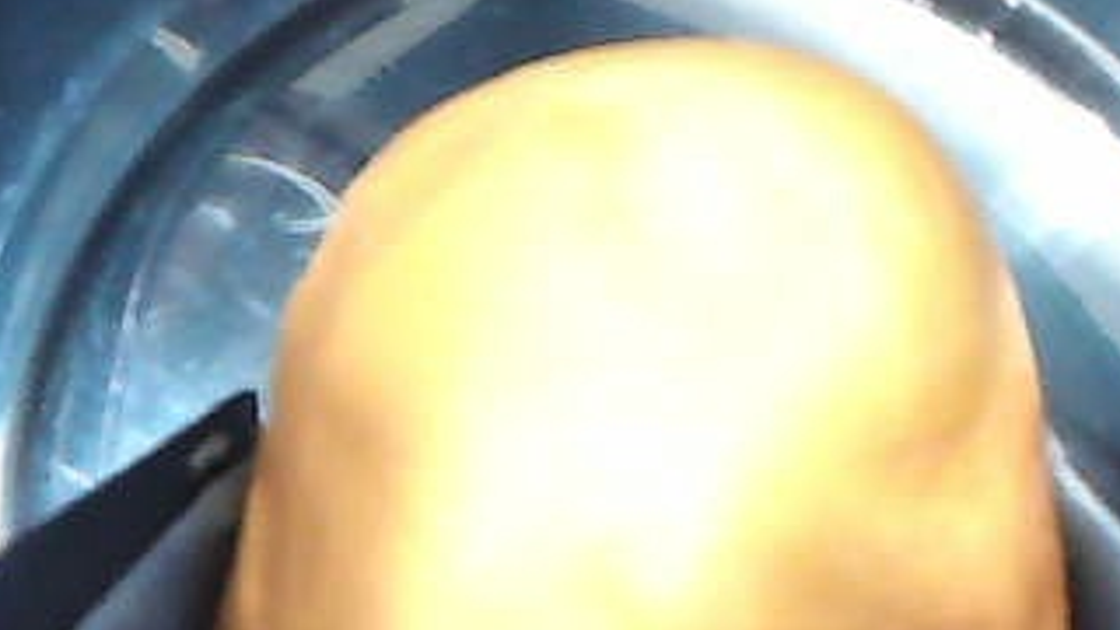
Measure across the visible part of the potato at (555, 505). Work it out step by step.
Real span ≈ 5.3 cm
Edge pixels: (243, 505), (1055, 505)
Span in pixels = 1055 - 243 = 812 px
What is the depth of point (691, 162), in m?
0.095
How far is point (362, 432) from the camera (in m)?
0.091
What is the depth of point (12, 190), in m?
0.159
